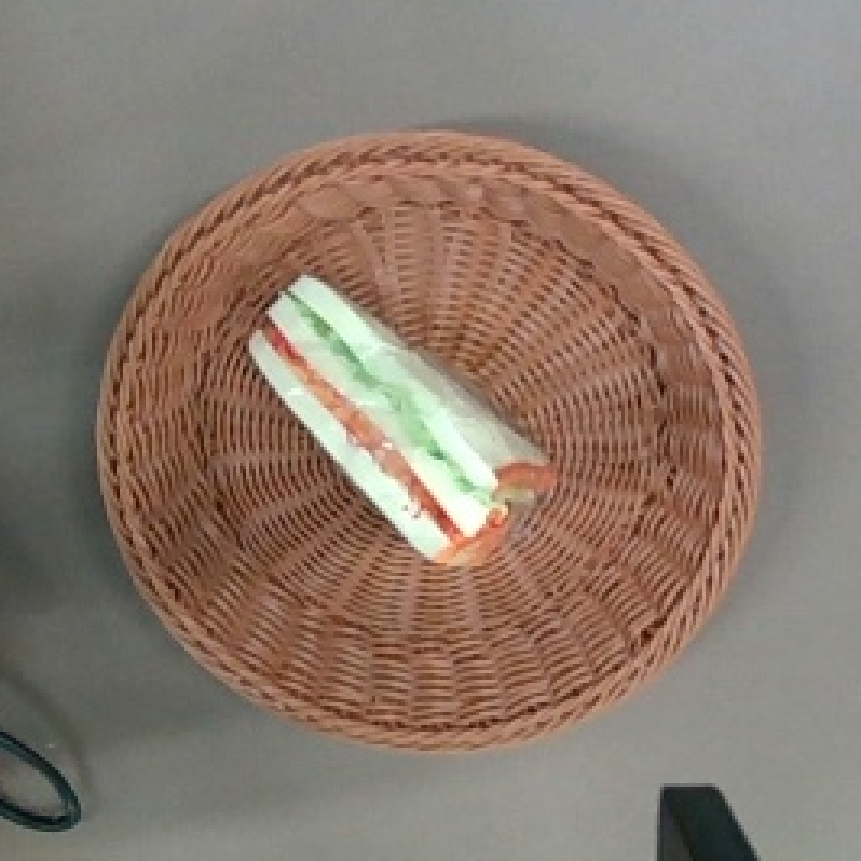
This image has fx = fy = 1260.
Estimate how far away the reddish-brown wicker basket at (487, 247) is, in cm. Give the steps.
Actual span: about 29.2 cm
Edge pixels: (98, 441), (759, 441)
Apparent span = 759 - 98 = 661 px
Depth = focal length * actual span / apparent span = 1260 * 29.2 / 661 = 55.7 cm
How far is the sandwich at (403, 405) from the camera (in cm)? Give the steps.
Actual span: about 5.9 cm
Edge pixels: (346, 471), (438, 366)
Apparent span = sqrt((438 - 346)^2 + (471 - 366)^2) = 140 px
Depth = focal length * actual span / apparent span = 1260 * 5.9 / 140 = 53.1 cm
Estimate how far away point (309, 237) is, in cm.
56.5
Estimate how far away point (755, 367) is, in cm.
59.4
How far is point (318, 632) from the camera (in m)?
0.625
